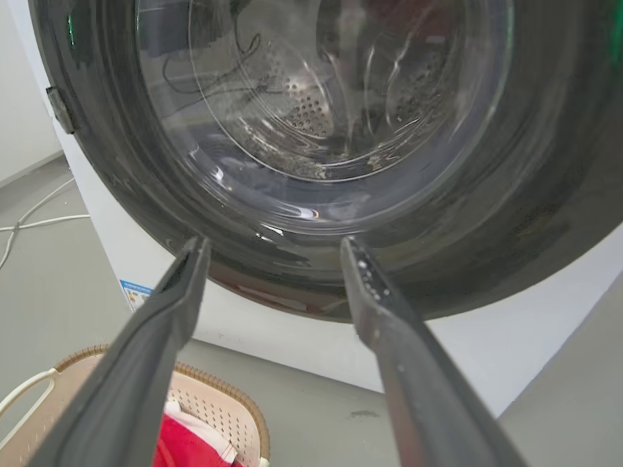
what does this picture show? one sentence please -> a gripper in front of a white front-loading washing machine with a round dark-rimmed door, with a laundry basket on the floor nearby.
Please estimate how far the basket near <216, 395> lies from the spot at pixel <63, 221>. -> The estimated distance from the spot at pixel <63, 221> to the basket near <216, 395> is 83.5 cm.
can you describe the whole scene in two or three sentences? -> a white front-loading washer with a big glossy round door fills most of the view, and a metal drum with holes is visible through the glass. two dark gripper fingers reach up from the bottom, and a beige basket with red and white cloth in it sits at the lower left. the floor is grey, with a white cable lying on it near a white wall at the left.
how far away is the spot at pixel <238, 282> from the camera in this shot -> The distance from the camera to the spot at pixel <238, 282> comes out to 38.8 cm.
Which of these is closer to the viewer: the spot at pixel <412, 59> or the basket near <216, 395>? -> The spot at pixel <412, 59> and the basket near <216, 395> differ in depth, and the closer of them is the spot at pixel <412, 59>.
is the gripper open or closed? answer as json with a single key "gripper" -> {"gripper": "open"}
